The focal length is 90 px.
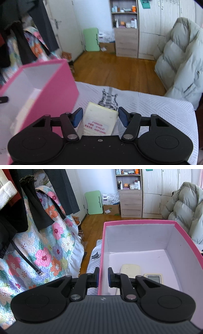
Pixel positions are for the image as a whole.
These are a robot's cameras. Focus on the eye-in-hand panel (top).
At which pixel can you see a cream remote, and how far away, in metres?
(99, 120), 0.117 metres

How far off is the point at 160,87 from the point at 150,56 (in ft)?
2.520

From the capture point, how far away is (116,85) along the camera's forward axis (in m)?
1.315

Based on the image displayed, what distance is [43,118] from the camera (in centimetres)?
7.7

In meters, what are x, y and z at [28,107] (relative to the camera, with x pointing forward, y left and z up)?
(0.237, 0.235, -0.061)

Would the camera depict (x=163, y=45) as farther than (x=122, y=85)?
No

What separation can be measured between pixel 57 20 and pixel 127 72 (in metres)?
1.522

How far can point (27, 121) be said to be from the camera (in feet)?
0.312

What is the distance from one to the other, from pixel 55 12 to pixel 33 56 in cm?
107.4

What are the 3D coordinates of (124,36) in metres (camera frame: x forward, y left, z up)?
(1.521, -0.442, 0.946)

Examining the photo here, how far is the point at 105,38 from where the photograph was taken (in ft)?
5.896

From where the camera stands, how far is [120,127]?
181 mm

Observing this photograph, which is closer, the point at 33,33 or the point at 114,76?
the point at 33,33

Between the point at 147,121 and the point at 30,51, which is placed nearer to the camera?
the point at 147,121

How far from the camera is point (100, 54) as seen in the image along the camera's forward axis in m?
2.030

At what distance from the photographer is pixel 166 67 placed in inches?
24.67

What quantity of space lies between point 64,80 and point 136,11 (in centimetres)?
179.1

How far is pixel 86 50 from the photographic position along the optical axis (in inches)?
91.06
